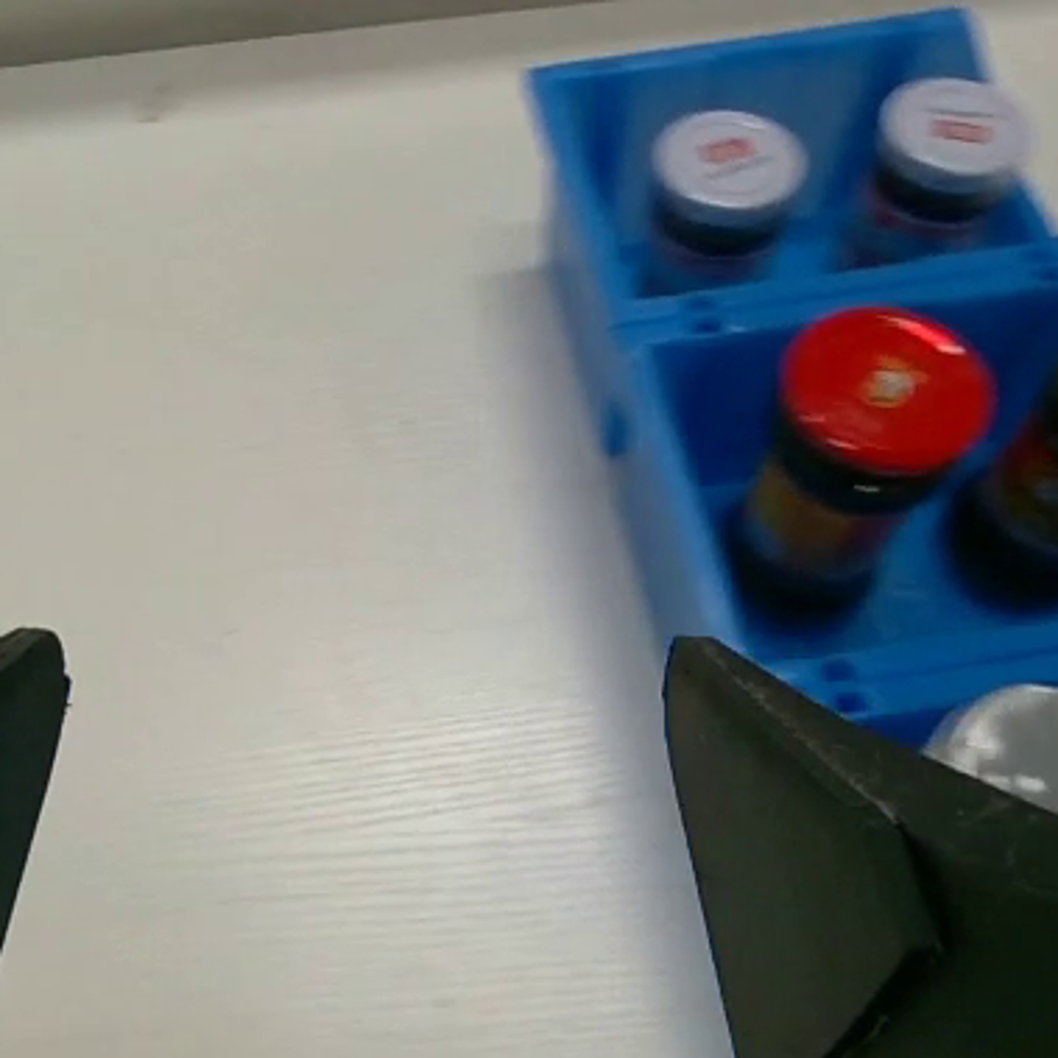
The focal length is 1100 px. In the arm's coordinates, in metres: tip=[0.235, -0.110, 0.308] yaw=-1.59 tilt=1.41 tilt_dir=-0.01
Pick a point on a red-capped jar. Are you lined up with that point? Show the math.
Red-capped jar: at (886, 397)
Where the gripper would land if lowered straight down: (393, 984)
Offset right in the picture ≈ 0.163 m
Offset up in the picture ≈ 0.161 m
Picture right, in the arm's axes = (cos(yaw), sin(yaw)) = (cos(-1.59), sin(-1.59)) = (-0.019, -1.000)
Picture up, in the arm's axes = (-sin(yaw), cos(yaw)) = (1.000, -0.019)
Move = offset right · picture right + offset up · picture up = 0.163 · (-0.019, -1.000) + 0.161 · (1.000, -0.019) = (0.158, -0.166) m
Target = tip + move = (0.235, -0.110) + (0.158, -0.166) = (0.393, -0.276) m
Length of the move = √(0.158² + (-0.166)²) = 0.229 m
Lined up (within 0.02 m)? 0.229 ≥ 0.02, so no
